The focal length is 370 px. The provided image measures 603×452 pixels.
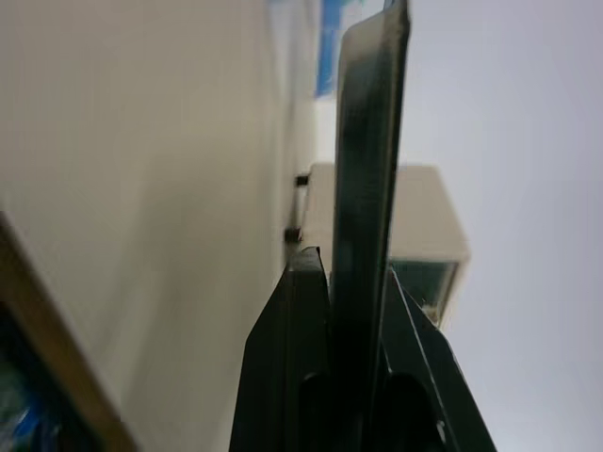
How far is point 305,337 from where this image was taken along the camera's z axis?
0.063 m

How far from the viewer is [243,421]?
0.056 meters

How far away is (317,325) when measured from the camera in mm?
65

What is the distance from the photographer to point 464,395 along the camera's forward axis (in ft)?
0.189

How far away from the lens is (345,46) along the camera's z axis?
61mm

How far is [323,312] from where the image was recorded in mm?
68

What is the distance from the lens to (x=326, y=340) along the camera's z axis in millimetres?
63

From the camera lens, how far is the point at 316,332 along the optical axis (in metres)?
0.064

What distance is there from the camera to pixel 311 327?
6.5 cm
